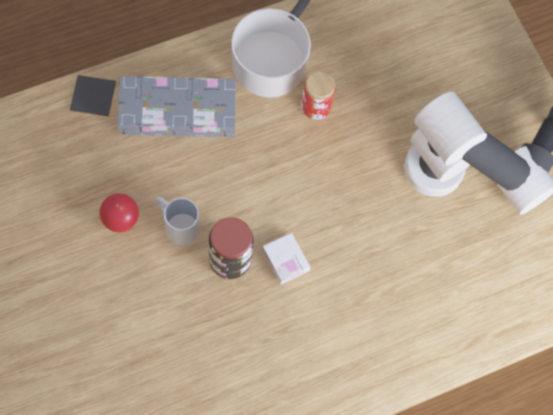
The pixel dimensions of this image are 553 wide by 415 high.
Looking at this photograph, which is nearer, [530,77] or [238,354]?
[238,354]

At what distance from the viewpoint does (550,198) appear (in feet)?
7.781

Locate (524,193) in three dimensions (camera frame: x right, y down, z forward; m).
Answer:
(0.515, -0.030, 2.264)

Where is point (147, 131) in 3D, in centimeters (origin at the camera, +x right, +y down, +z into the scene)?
(-27.8, -16.3, 235.1)

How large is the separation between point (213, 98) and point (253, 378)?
603 mm

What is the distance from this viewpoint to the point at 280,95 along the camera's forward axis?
7.937 ft

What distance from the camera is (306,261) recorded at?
7.426ft

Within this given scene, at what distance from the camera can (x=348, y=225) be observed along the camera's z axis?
2.324 metres

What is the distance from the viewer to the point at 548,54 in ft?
11.478

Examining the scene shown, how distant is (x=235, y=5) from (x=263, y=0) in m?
0.094

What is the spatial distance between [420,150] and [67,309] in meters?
0.793

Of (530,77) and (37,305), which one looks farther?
(530,77)

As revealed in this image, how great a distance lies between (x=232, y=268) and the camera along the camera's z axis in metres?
2.191

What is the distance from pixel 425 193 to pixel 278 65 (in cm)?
43.7

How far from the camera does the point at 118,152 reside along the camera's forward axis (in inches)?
92.62

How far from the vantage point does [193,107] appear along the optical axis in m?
2.342
